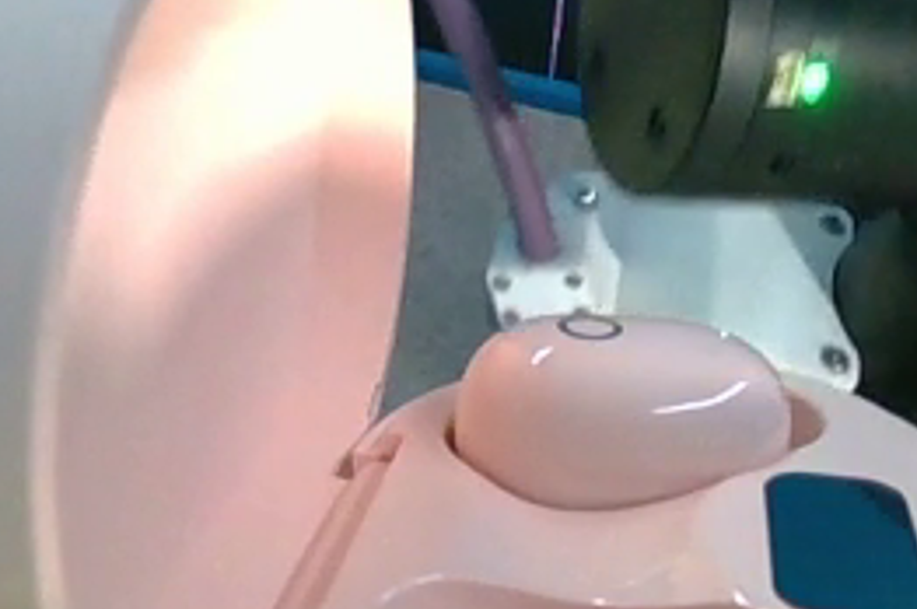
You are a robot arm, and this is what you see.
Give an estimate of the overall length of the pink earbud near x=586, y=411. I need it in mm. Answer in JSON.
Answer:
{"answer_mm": 20}
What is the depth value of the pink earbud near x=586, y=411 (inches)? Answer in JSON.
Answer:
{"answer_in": 3.1}
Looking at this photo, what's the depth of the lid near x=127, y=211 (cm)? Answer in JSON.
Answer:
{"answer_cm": 6.5}
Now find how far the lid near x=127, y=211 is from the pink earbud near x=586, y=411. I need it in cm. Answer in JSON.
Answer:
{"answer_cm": 2.8}
